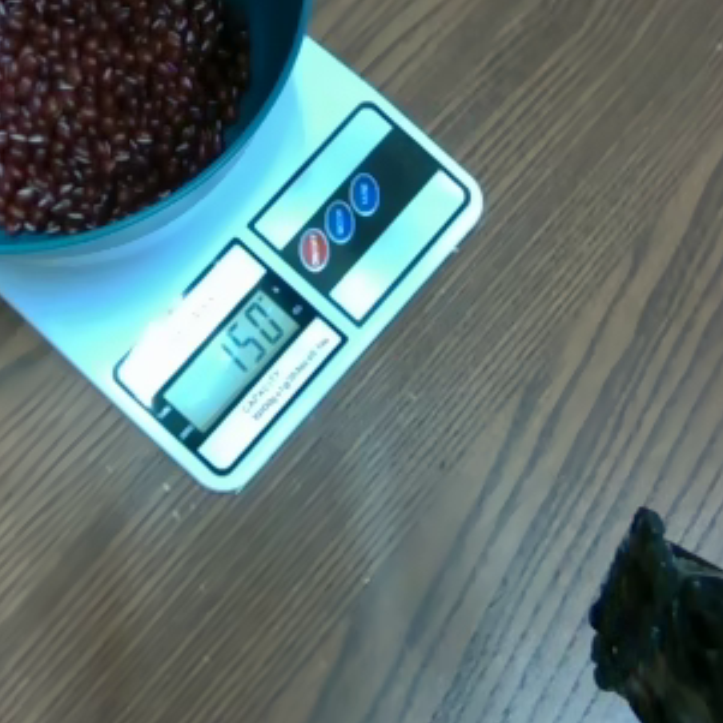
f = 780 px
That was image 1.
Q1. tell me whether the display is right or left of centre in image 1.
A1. left

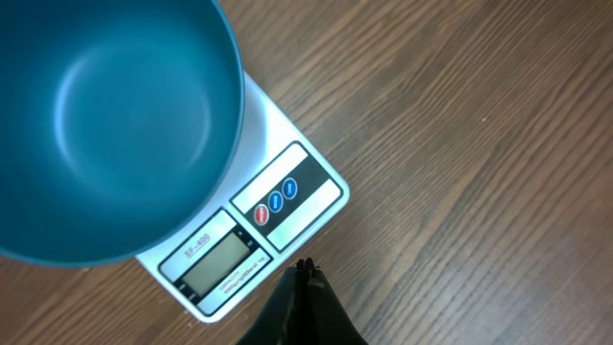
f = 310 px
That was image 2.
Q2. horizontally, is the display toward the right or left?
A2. left

